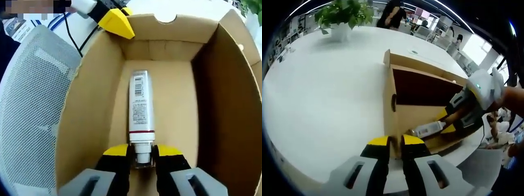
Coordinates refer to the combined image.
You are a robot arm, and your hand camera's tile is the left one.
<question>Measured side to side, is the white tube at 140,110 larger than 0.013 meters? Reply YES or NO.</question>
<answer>YES</answer>
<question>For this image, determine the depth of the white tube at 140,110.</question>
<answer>4.5 inches</answer>
